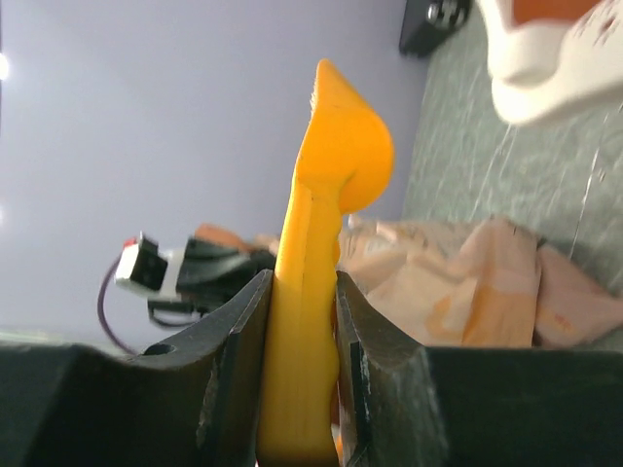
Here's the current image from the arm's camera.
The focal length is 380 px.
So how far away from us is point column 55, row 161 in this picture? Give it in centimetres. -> Approximately 77.9 centimeters.
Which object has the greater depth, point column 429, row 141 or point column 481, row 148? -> Point column 429, row 141 is deeper.
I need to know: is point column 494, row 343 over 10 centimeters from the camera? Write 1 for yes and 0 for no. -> 1
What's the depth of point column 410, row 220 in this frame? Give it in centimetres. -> I'd say 76.0 centimeters.
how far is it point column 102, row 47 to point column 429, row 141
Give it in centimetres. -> approx 67.2 centimeters
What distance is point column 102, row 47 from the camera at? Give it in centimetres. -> It's 75.6 centimeters away.
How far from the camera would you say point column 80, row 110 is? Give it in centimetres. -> It's about 77.1 centimeters away.
